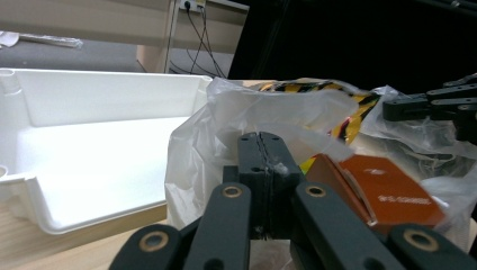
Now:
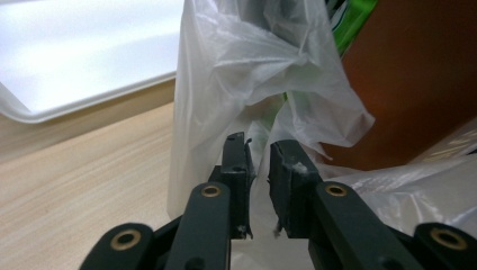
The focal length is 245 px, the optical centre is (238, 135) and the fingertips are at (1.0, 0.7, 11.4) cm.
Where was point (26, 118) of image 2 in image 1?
[53, 231]
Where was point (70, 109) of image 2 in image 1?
[85, 225]
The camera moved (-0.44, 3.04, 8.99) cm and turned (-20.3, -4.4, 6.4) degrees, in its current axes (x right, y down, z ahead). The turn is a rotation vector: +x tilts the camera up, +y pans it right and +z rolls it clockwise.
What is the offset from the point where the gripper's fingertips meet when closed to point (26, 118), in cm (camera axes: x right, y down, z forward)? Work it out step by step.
Match in image 1: (53, 231)
Lens distortion: small
Without the rotation = (53, 231) rotated by (20.3, 4.4, -6.4) degrees = (99, 154)
Parallax in x = 99 - 26 = 73 px
Pixels from centre = 99 - 238 = -139 px
Depth = (focal length * move right - pixels from centre * move ahead) / parallax = (245 * (-0.44) - (-139) * 8.99) / 73 = (-107.8 - (-1249.61)) / 73 = 1141.81 / 73 = 15.6 cm
Right of the camera ~ -13.7 cm
Down from the camera ~ -1.1 cm
From the fingertips = (right, down, depth) - fingertips = (-13.7, -1.1, 15.6) - (1.0, 0.7, 11.4) = (-14.7, -1.8, 4.2) cm
Between the fingers? no
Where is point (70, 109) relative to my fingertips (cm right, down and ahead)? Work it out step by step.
Match in image 1: (85, 225)
Lens distortion: small
Without the rotation = (85, 225) rotated by (20.3, 4.4, -6.4) degrees = (125, 146)
Parallax in x = 125 - 70 = 55 px
Pixels from centre = 125 - 238 = -113 px
Depth = (focal length * move right - pixels from centre * move ahead) / parallax = (245 * (-0.44) - (-113) * 8.99) / 55 = (-107.8 - (-1015.87)) / 55 = 908.07 / 55 = 16.5 cm
Right of the camera = (x - centre x) * depth / focal length = (70 - 238) * 16.5 / 245 = -11.3 cm
Down from the camera = (y - centre y) * depth / focal length = (109 - 135) * 16.5 / 245 = -1.8 cm
From the fingertips = (right, down, depth) - fingertips = (-11.3, -1.8, 16.5) - (1.0, 0.7, 11.4) = (-12.3, -2.5, 5.1) cm
Between the fingers? no
